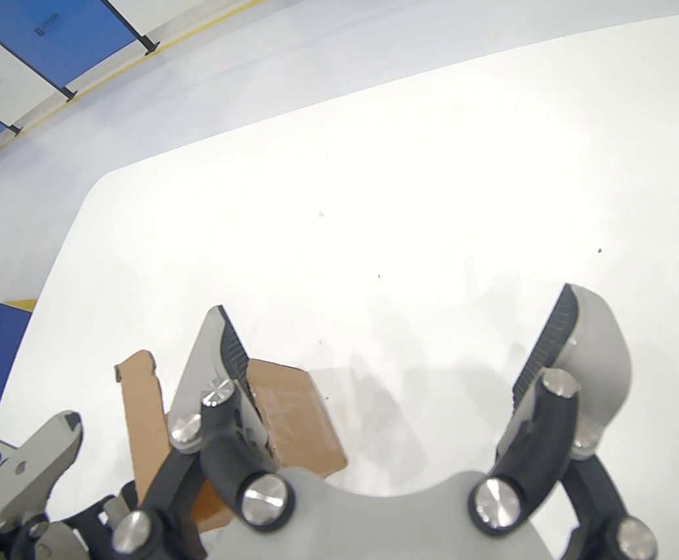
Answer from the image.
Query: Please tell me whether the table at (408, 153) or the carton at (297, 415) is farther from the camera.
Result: The table.
